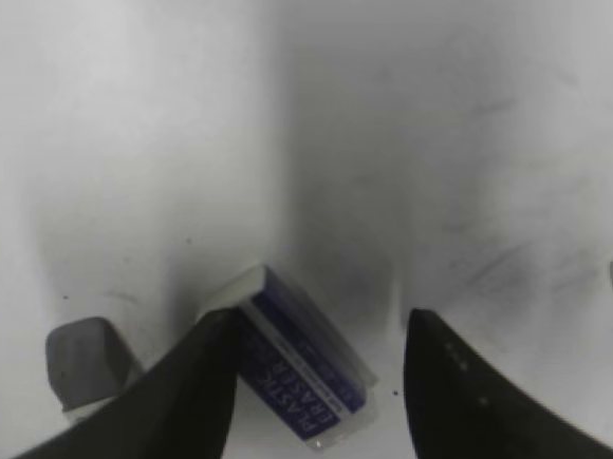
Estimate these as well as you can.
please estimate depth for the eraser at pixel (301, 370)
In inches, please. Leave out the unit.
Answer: 5.1
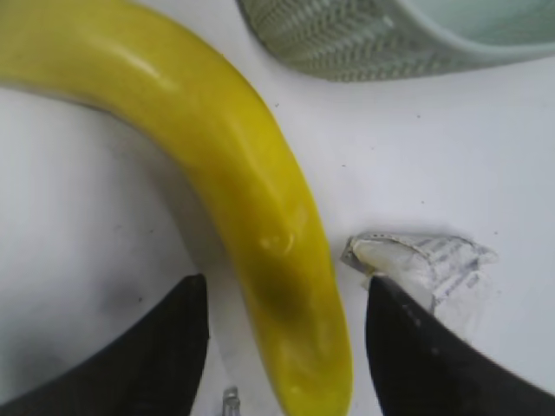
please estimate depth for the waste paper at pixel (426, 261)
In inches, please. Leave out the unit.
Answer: 5.9
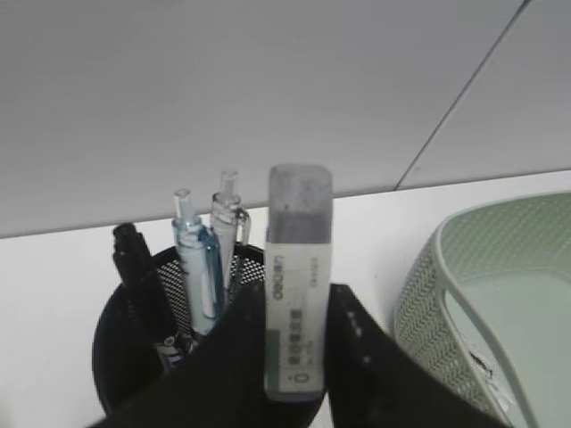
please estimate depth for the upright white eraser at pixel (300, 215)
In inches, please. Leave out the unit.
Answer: 4.0
